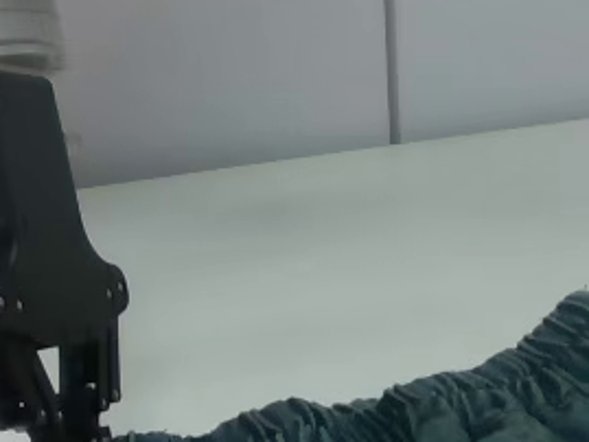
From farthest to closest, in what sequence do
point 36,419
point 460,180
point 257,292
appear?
point 460,180 > point 257,292 > point 36,419

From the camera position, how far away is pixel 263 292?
64.1cm

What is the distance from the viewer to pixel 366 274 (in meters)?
0.651

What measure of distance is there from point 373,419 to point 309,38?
39.7 centimetres

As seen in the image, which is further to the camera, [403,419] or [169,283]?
[169,283]

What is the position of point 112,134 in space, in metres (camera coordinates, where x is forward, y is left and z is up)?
(0.816, 0.110, 0.052)

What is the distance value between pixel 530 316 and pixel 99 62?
33.2 cm

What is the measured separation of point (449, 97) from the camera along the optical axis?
851 mm

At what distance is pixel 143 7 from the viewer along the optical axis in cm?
79.0

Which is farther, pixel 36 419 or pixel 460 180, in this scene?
pixel 460 180

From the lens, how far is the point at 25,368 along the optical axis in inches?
17.18

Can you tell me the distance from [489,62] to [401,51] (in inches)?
2.31

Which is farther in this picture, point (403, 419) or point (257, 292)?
point (257, 292)

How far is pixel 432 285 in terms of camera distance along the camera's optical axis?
0.631m

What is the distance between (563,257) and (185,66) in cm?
27.7

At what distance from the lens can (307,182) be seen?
783 millimetres

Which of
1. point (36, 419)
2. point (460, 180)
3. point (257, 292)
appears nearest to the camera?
point (36, 419)

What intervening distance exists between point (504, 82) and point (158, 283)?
12.02 inches

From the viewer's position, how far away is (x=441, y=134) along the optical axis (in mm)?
857

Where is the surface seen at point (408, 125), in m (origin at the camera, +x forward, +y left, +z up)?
(0.852, -0.073, 0.061)

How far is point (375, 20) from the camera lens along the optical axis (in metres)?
0.823

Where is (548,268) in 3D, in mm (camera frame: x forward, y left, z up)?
(639, -123, -23)

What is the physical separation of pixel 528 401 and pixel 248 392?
126 millimetres
